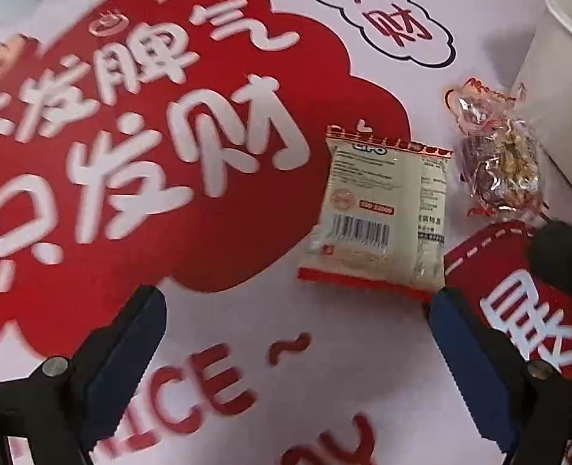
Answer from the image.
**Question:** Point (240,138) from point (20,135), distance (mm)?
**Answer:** 161 millimetres

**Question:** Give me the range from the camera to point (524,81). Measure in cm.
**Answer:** 18.9 centimetres

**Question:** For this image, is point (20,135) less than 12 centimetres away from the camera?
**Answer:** no

